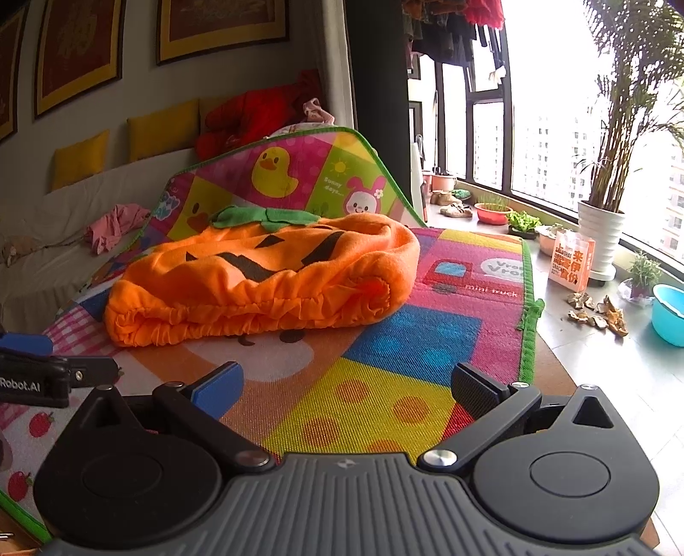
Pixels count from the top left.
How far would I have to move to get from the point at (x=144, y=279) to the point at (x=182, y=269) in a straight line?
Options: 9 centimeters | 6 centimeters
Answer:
9 centimeters
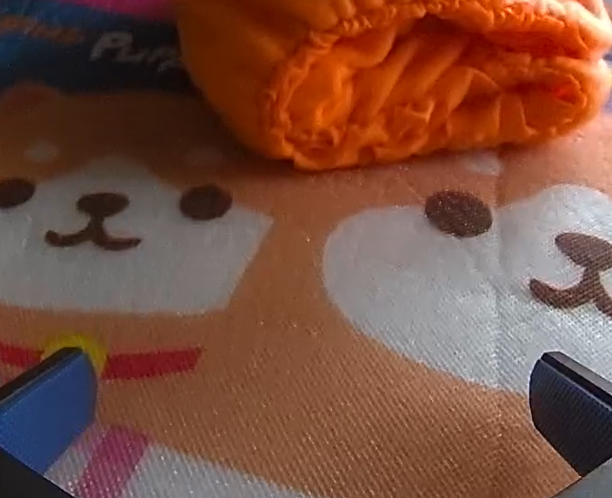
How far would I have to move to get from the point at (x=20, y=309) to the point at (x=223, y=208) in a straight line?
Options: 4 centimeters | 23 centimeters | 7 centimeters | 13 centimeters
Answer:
7 centimeters
